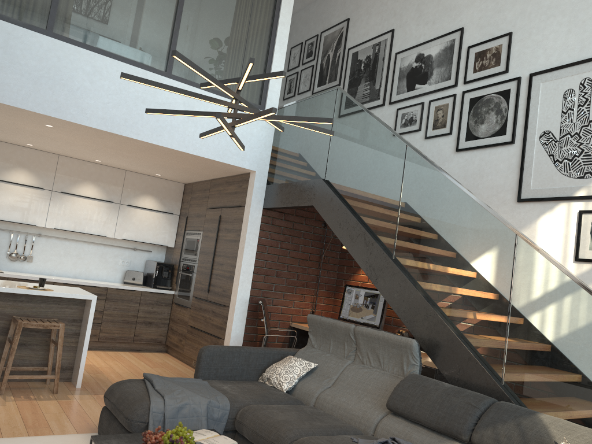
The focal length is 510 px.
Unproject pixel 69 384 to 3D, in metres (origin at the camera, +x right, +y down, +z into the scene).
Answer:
(-2.13, 1.52, 4.80)

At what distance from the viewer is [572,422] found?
109 inches

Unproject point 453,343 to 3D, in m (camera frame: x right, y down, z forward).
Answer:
(1.05, 0.81, 3.43)

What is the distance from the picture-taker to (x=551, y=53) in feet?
14.9

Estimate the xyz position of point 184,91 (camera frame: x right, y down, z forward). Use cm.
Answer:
(-57, -67, 263)

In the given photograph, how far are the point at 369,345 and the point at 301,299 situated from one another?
7.55 ft

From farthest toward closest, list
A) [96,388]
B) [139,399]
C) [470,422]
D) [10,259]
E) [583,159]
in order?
1. [10,259]
2. [96,388]
3. [583,159]
4. [139,399]
5. [470,422]

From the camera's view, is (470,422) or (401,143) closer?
(470,422)

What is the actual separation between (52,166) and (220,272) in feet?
8.50

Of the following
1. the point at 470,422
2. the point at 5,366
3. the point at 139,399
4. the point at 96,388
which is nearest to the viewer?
the point at 470,422

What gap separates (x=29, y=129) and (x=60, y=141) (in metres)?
0.43

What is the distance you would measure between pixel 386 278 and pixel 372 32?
3986 mm

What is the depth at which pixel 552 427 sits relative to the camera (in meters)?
2.58

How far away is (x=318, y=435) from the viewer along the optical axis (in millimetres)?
3048

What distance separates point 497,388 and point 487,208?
1.15 m

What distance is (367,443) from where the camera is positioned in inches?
114

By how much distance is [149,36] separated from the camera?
5.16 m

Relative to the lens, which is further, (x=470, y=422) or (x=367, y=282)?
(x=367, y=282)

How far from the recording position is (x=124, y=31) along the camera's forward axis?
502 cm

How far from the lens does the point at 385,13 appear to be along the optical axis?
258 inches

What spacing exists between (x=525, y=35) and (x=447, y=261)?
8.40 feet

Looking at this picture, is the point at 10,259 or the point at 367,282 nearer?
the point at 367,282

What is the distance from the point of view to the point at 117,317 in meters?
6.69
